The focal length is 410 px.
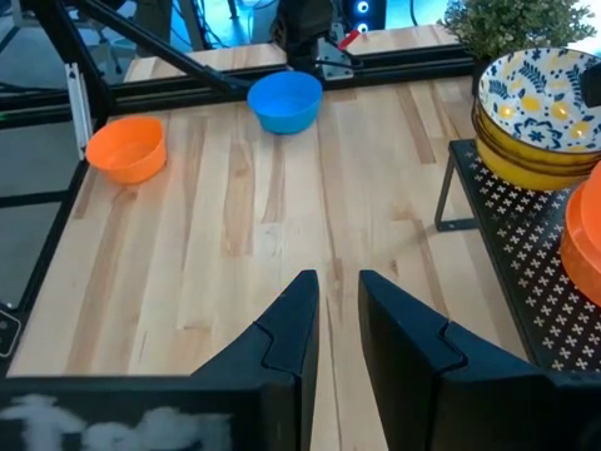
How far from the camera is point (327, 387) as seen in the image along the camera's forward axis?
40.8 centimetres

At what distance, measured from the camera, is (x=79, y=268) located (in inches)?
20.94

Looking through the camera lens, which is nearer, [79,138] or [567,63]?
[567,63]

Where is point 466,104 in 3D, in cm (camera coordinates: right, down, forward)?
(26.8, -19.5, 65.0)

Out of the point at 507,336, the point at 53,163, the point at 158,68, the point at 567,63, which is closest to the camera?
the point at 567,63

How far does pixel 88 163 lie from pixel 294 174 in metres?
0.340

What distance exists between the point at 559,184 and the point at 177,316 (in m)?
0.406

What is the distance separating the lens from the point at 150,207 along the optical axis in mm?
585

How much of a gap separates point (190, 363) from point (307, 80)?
46.9 centimetres

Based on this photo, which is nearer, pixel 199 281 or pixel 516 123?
pixel 516 123

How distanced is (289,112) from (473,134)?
0.962 ft

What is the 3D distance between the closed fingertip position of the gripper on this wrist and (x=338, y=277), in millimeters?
379

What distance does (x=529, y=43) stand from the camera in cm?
50.9

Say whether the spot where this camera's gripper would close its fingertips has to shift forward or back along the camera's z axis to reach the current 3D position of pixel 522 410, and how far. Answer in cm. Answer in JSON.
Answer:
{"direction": "back", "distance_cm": 6.9}

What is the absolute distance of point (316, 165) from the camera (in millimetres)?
600

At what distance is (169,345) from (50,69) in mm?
2700

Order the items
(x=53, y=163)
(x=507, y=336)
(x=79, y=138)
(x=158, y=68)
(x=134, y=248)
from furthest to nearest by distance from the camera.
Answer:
(x=53, y=163) > (x=158, y=68) > (x=79, y=138) > (x=134, y=248) > (x=507, y=336)

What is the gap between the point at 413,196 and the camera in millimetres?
547

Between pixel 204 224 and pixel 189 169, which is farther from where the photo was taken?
pixel 189 169

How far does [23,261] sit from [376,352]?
1861mm

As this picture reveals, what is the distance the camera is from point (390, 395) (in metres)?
0.081

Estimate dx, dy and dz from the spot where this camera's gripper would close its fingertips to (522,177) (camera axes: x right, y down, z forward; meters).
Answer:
(0.166, -0.057, 0.214)

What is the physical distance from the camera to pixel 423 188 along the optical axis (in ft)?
1.814

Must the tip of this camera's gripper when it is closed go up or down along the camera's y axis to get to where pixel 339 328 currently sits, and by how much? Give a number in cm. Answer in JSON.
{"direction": "down", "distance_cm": 9.4}

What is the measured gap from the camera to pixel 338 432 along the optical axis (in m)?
0.382

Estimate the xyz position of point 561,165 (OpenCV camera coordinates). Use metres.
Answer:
(0.194, -0.044, 0.297)

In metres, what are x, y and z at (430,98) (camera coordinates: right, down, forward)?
(0.214, -0.211, 0.668)
